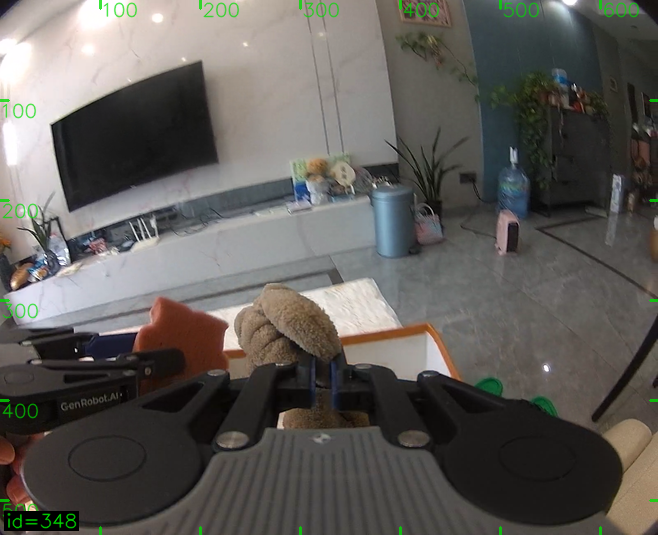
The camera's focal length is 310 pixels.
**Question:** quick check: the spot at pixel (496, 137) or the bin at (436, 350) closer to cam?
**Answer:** In the comparison between the spot at pixel (496, 137) and the bin at (436, 350), the closer to the camera is the bin at (436, 350).

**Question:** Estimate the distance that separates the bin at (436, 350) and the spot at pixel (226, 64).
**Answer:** distance from the bin at (436, 350) to the spot at pixel (226, 64) is roughly 193 cm

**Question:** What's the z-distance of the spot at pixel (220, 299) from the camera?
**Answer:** The spot at pixel (220, 299) has a depth from the camera of 159 cm.

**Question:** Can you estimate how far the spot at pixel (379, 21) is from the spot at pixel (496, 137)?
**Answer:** Between the spot at pixel (496, 137) and the spot at pixel (379, 21), the distance is 122 cm.

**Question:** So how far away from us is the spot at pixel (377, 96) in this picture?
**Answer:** The spot at pixel (377, 96) sits 172 cm from the camera.

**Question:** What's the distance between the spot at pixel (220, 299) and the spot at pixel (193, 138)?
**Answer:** Going straight from the spot at pixel (220, 299) to the spot at pixel (193, 138) covers 96 cm.

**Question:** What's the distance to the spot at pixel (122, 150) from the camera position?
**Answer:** From the lens, the spot at pixel (122, 150) is about 149 cm away.

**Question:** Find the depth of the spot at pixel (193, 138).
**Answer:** The depth of the spot at pixel (193, 138) is 156 cm.

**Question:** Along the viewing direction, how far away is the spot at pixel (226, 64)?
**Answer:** The spot at pixel (226, 64) lies at roughly 148 cm from the camera.

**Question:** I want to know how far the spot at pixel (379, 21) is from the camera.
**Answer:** From the viewpoint of this photo, the spot at pixel (379, 21) is 148 cm away.

